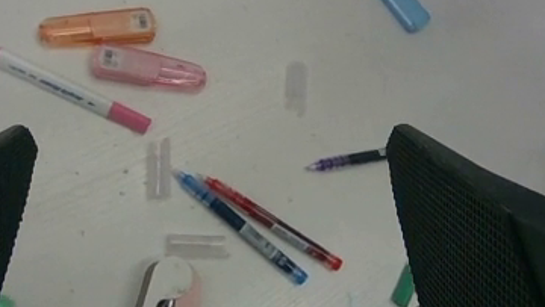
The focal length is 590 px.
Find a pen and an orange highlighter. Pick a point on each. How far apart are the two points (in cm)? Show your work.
Pen: pixel (191, 185), depth ≈ 41.4 cm
Orange highlighter: pixel (114, 26), depth ≈ 43.7 cm
Offset in the image plane ≈ 12.7 cm
Depth offset = 43.7 − 41.4 = 2.3 cm
Straight-line distance = √(offset in the image plane² + depth offset²) = √(12.7² + 2.3²) = 12.9 cm
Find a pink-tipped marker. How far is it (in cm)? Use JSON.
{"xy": [53, 83], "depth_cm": 41.0}
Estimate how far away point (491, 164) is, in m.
0.51
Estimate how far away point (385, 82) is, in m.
0.51
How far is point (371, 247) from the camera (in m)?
0.44
